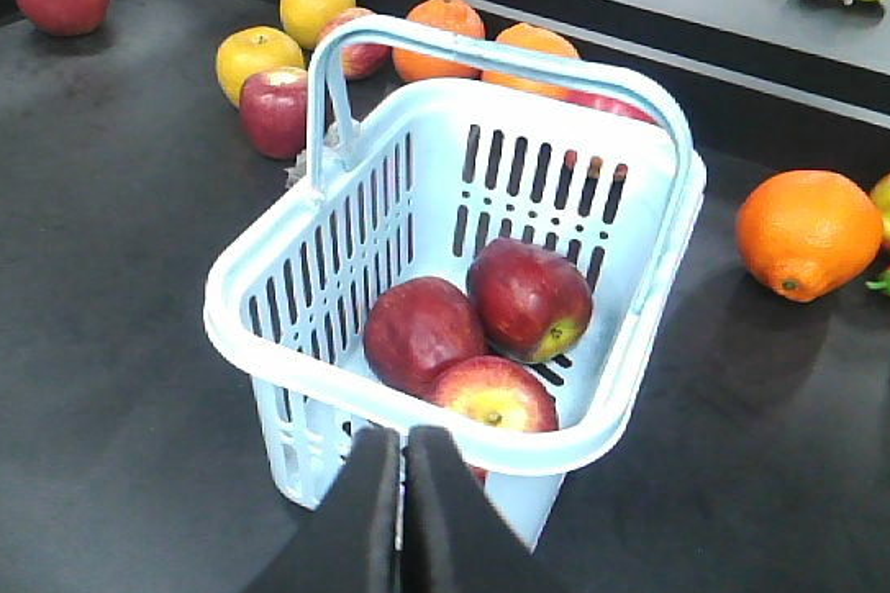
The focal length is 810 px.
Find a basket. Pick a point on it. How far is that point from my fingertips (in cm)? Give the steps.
Where the fingertips would meet: pixel (415, 478), depth ≈ 12.0 cm
Basket: pixel (233, 302), depth ≈ 37.6 cm
Ahead = object depth - fingertip depth = 37.6 - 12.0 = 25.6 cm
Right of the fingertips ≈ -8.4 cm
Down from the fingertips ≈ -1.8 cm
Total distance = sqrt(ahead^2 + right^2 + down^2) = sqrt(25.6^2 + (-8.4)^2 + (-1.8)^2) = 27.0 cm
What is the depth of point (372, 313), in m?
0.500
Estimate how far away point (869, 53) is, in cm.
94.0
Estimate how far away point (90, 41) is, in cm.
89.6
